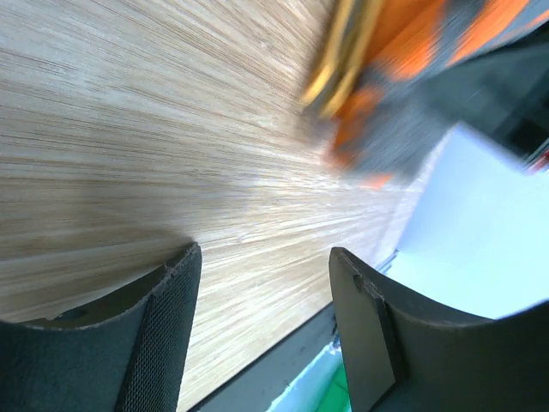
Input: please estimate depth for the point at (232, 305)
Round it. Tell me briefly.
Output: The distance between the lens and the point at (232, 305) is 21 centimetres.
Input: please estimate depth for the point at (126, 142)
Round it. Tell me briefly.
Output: The distance between the lens and the point at (126, 142) is 10 centimetres.
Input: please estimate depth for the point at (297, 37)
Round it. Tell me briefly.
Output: The distance between the lens and the point at (297, 37) is 14 centimetres.
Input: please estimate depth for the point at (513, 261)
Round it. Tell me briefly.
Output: The distance between the lens and the point at (513, 261) is 73 centimetres.
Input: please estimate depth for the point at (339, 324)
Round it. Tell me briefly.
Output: The distance between the lens and the point at (339, 324) is 13 centimetres.
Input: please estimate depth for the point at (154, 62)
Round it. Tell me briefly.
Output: The distance between the lens and the point at (154, 62) is 10 centimetres.
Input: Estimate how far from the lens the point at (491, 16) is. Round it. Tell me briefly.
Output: The distance from the camera to the point at (491, 16) is 14 centimetres.
